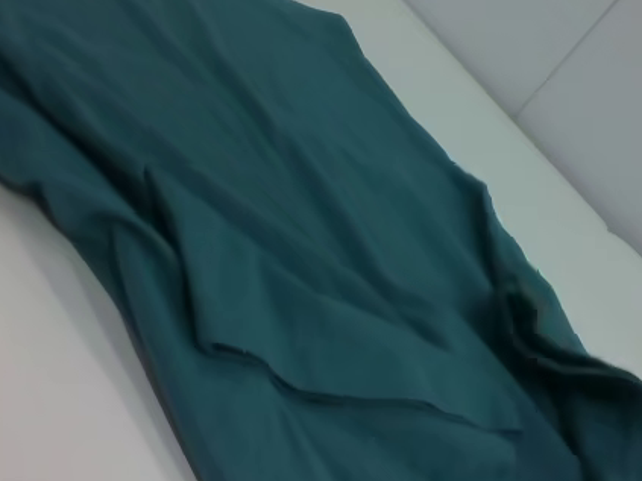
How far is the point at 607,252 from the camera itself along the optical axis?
2.901 feet

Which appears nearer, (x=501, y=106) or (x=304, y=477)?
(x=304, y=477)

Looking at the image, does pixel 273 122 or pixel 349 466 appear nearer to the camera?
pixel 349 466

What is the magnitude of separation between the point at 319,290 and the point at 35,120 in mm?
152

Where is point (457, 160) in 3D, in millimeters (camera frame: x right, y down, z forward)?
(116, -69, 787)

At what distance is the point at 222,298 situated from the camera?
0.348 metres

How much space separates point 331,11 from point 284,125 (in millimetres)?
384

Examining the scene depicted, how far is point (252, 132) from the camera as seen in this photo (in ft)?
1.755

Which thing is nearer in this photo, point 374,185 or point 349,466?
point 349,466

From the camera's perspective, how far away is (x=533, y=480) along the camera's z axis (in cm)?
42.8

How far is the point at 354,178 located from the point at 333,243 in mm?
102

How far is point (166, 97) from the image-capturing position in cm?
50.0

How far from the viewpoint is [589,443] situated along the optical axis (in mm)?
484

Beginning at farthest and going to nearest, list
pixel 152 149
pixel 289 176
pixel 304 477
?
pixel 289 176 → pixel 152 149 → pixel 304 477

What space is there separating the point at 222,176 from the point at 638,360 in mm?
376

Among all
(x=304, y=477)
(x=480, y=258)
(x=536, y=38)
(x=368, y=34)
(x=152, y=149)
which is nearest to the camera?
(x=304, y=477)

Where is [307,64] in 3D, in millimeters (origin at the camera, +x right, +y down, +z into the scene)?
(-11, -136, 712)

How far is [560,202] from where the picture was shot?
921mm

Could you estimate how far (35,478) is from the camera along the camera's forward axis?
25.4 centimetres

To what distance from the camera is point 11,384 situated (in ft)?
0.899

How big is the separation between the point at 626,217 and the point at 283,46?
0.485 m

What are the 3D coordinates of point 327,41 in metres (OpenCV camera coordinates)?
(0.005, -0.172, 0.798)

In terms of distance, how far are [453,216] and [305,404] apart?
1.057ft
